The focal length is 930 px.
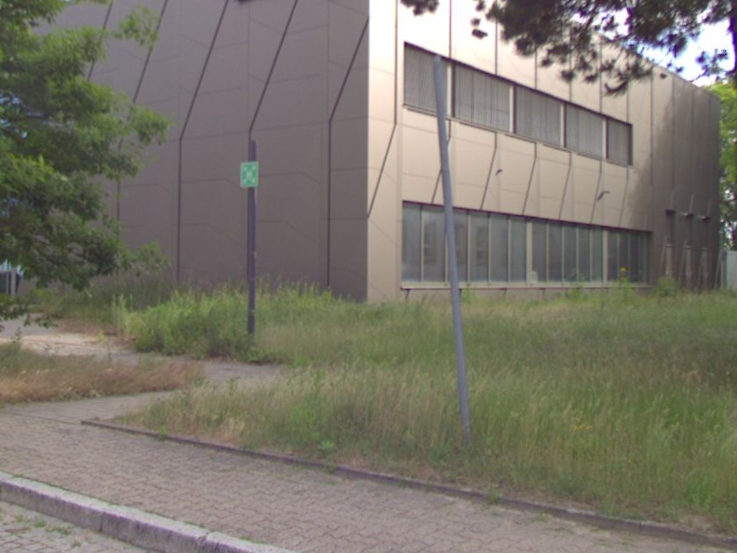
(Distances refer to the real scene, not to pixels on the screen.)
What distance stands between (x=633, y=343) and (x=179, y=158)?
15605mm

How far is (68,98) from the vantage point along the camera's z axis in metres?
11.2

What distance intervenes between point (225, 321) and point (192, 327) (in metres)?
0.62

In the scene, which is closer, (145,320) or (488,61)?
(145,320)

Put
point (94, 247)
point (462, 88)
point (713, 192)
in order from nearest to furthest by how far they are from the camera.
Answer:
point (94, 247) → point (462, 88) → point (713, 192)

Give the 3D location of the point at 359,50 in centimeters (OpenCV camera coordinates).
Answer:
(-25, -543, 2284)

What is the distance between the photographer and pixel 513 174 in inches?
1151

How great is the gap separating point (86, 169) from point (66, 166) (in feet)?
1.53

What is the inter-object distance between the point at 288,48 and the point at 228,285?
673cm

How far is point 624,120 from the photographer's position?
120 ft

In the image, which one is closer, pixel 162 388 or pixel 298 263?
pixel 162 388

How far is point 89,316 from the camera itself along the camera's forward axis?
74.1 ft

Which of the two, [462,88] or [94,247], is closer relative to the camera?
[94,247]

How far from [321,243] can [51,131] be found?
37.6 ft

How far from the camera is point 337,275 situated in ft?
76.2

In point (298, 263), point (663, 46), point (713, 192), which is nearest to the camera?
point (663, 46)

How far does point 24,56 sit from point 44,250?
8.94 ft

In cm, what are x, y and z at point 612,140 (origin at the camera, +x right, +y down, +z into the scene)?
(916, -506, 3621)

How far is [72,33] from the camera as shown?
389 inches

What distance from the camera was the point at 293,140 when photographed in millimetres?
24041

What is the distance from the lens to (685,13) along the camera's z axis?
9.18 m

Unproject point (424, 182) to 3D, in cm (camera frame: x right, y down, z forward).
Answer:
(144, -241, 2471)

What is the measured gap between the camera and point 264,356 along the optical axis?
14.6 m
